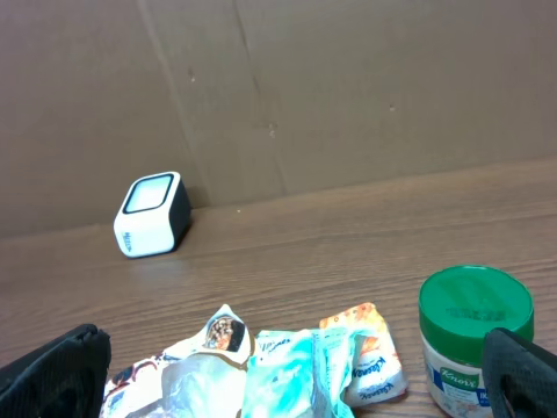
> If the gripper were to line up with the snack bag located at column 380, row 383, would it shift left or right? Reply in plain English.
Relative to the end effector, the snack bag located at column 380, row 383 falls on the right.
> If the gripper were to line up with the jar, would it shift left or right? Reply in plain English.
Relative to the end effector, the jar falls on the right.
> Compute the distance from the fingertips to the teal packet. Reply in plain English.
The gap between the jaw tips and the teal packet is about 5.8 inches.
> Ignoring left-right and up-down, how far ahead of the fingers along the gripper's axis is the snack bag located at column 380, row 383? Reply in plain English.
Along the gripper's pointing direction, the snack bag located at column 380, row 383 lies ahead of the fingertips by 4.6 inches.
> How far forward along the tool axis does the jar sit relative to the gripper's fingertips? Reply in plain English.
The forward distance from the fingertips along the tool axis to the jar is 4.5 inches.
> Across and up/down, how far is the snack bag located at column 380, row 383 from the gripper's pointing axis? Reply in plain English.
To center the snack bag located at column 380, row 383 on the tool axis, the gripper moves 2.1 inches right and 6.0 inches down.
